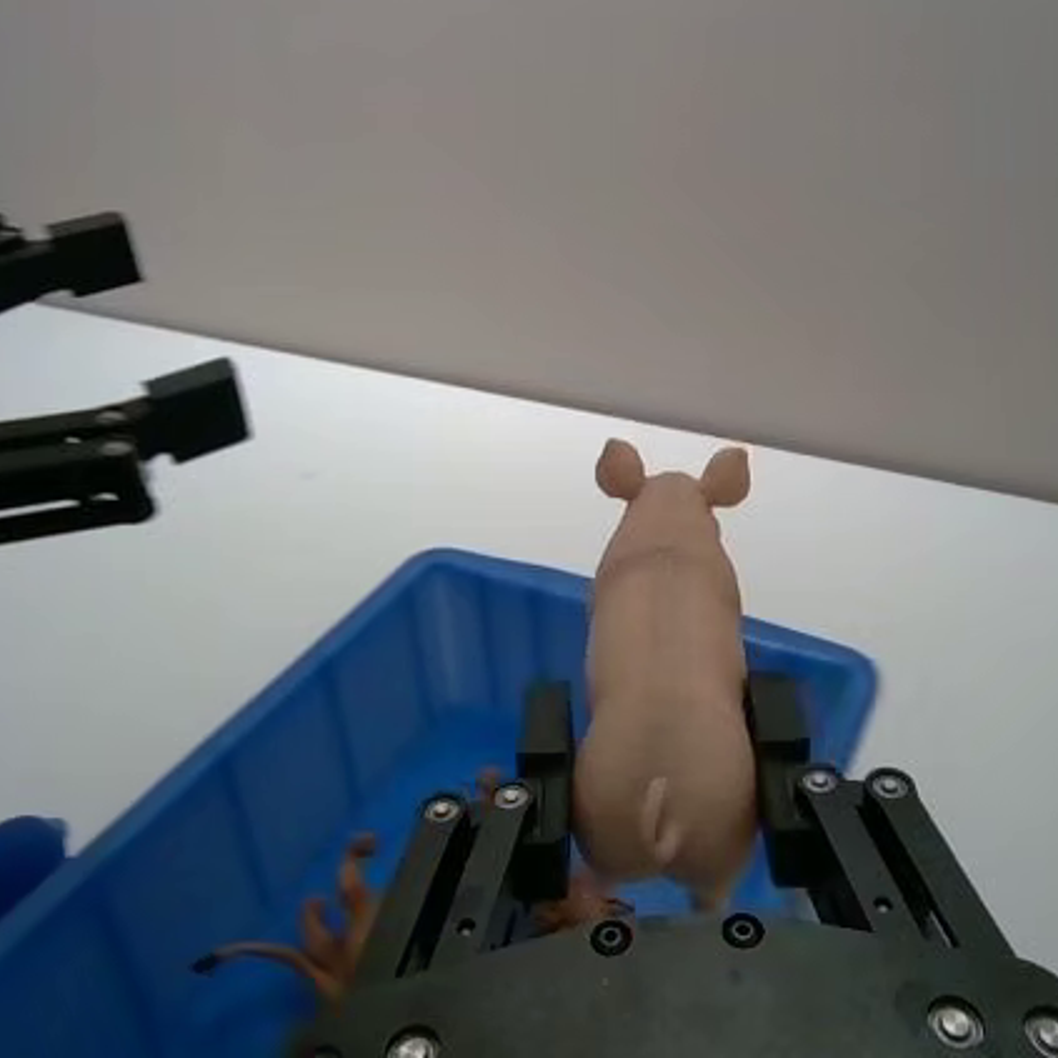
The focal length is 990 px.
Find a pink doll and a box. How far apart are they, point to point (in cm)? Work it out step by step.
Pink doll: pixel (671, 669), depth ~ 15.5 cm
Box: pixel (408, 609), depth ~ 36.5 cm
Offset in the image plane ~ 9.2 cm
Depth offset = 36.5 - 15.5 = 21.0 cm
Total distance = sqrt(offset in the image plane**2 + depth offset**2) = sqrt(9.2**2 + 21.0**2) = 22.9 cm
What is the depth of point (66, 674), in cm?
43.6
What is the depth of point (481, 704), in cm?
39.6
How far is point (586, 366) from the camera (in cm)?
62.9
